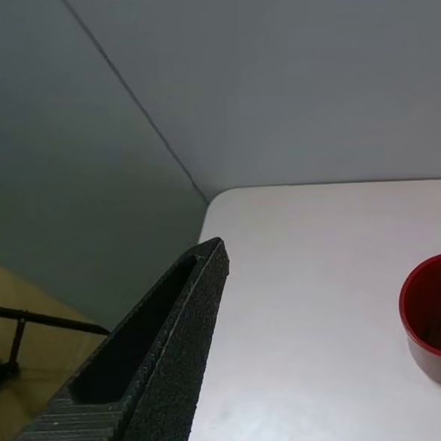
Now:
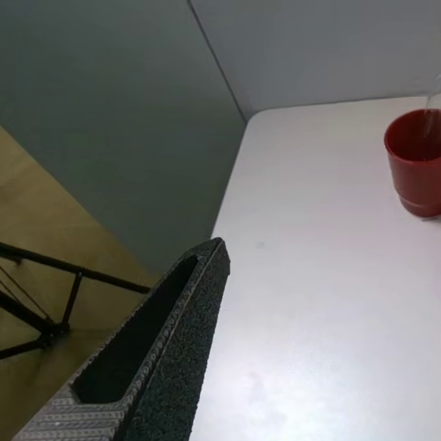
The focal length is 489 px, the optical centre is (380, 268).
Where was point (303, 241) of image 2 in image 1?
[284, 412]
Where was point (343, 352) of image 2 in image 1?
out of view
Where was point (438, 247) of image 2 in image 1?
out of view
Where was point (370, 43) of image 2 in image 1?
[373, 123]
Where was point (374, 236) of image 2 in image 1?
[381, 412]
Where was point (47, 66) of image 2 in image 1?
out of view
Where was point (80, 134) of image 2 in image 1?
out of view
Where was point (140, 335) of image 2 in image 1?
on the gripper
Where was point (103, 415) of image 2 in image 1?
on the gripper
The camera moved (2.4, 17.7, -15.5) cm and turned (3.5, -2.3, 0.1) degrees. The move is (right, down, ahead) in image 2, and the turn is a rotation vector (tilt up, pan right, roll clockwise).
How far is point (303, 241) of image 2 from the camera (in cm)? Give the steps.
In image 1: (284, 412)
Lens distortion: small
Without the rotation = (284, 412) rotated by (-3.5, 2.3, -0.1) degrees = (303, 444)
Disparity in y = 444 - 241 = 203 px
Pixels from centre = 444 - 268 = 176 px
Depth = (focal length · move down - pixels from centre · move ahead) / disparity = (489 · 17.7 - 176 · (-15.5)) / 203 = (8655.3 - (-2728)) / 203 = 11383.3 / 203 = 56.1 cm
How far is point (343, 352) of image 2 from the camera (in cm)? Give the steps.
In image 1: out of view, so can't triangulate
Estimated depth ≈ 47.1 cm
